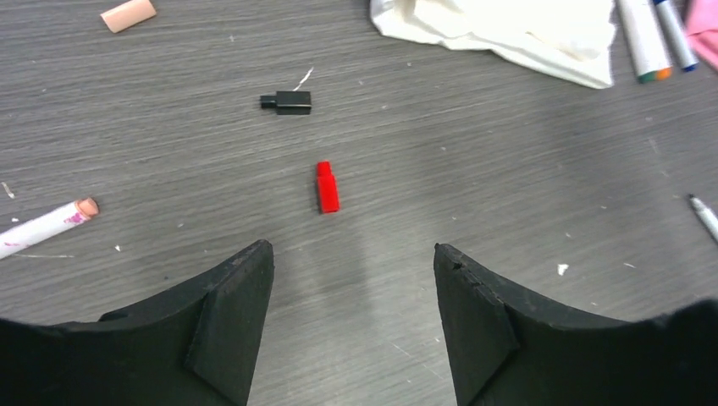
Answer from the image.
**Question:** Which is closer to the camera if you compare the spot at pixel 601,256 and the spot at pixel 337,388?
1: the spot at pixel 337,388
2: the spot at pixel 601,256
**Answer:** 1

**Question:** How much further from the camera does the spot at pixel 664,222 appear to be than the spot at pixel 383,181?
1: 5.2cm
2: 2.4cm
3: 1.1cm
**Answer:** 1

**Question:** For the log: distance between the spot at pixel 108,208 and the spot at pixel 601,256?
1: 35.3cm
2: 58.8cm
3: 12.8cm
4: 21.2cm
**Answer:** 1

**Question:** I need to know: is the spot at pixel 508,72 nearer the camera than the spot at pixel 356,186 is?
1: No
2: Yes
**Answer:** 1

**Question:** How far off is the spot at pixel 108,208 from whoever took this picture?
1: 21.7cm
2: 14.8cm
3: 10.1cm
**Answer:** 1

**Question:** If I drew a straight line from the spot at pixel 664,222 to the spot at pixel 356,186, how long would it be?
1: 38.9cm
2: 27.1cm
3: 55.9cm
**Answer:** 2

